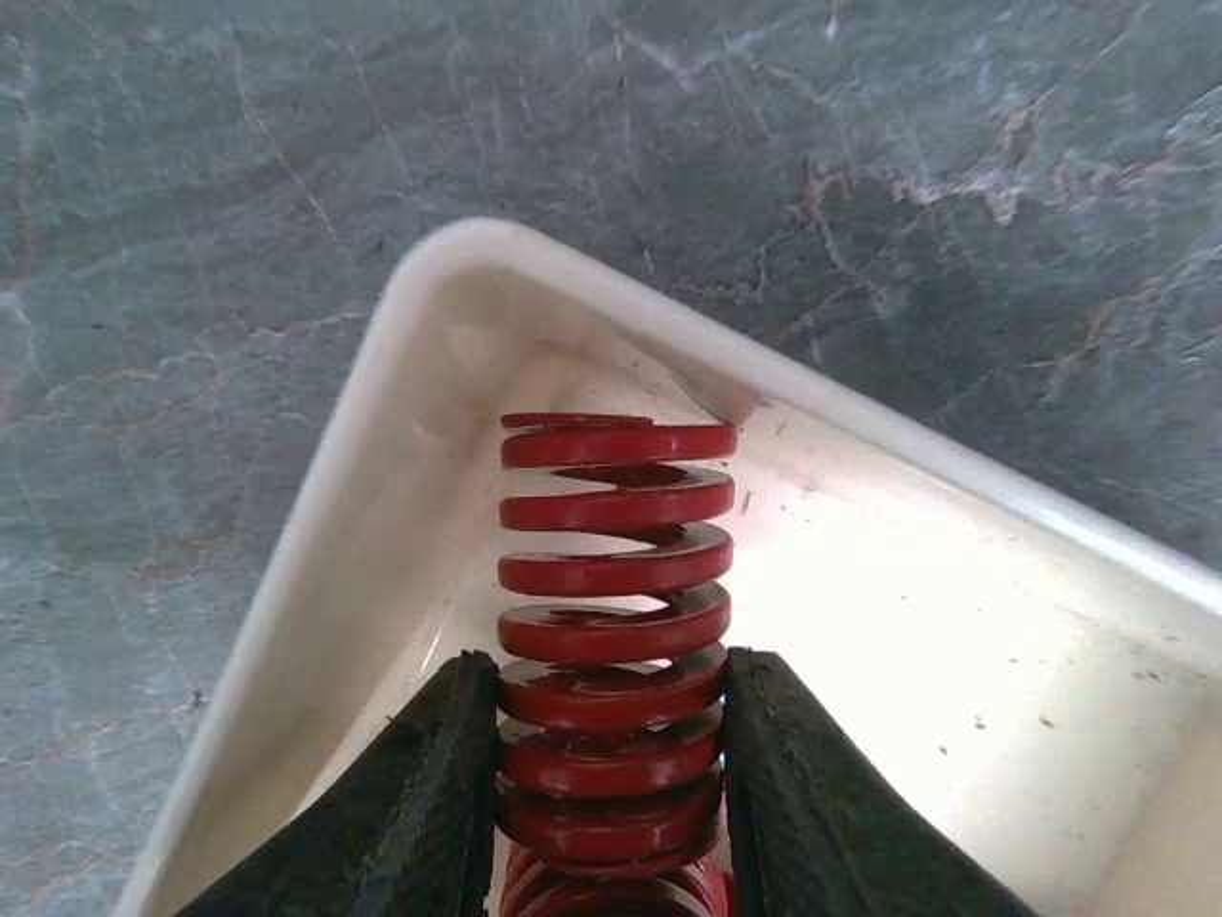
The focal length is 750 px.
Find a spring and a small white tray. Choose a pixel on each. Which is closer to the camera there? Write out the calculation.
Spring: at (608, 803), depth: about 8.0 cm
Small white tray: at (1007, 648), depth: about 13.1 cm
Comparison: 8.0 < 13.1
Closer to the camera: spring
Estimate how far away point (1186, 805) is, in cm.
13.3
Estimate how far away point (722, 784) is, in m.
0.085
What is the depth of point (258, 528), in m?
0.134
